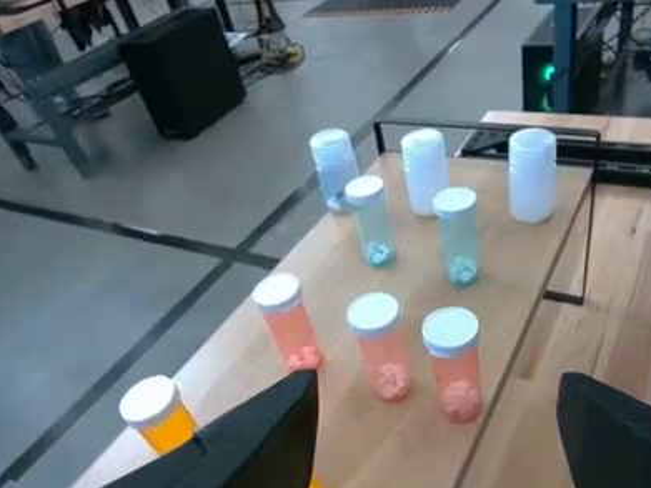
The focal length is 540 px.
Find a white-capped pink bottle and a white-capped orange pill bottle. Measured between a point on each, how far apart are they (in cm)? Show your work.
White-capped pink bottle: at (450, 325), depth ≈ 25.0 cm
White-capped orange pill bottle: at (154, 410), depth ≈ 24.5 cm
Difference across the image ≈ 14.1 cm
Depth difference = 25.0 - 24.5 = 0.5 cm
Straight-line distance = sqrt(difference across the image^2 + depth difference^2) = sqrt(14.1^2 + 0.5^2) = 14.1 cm
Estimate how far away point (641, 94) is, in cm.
232.3
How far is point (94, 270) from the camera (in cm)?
237.3
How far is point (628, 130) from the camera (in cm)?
75.7
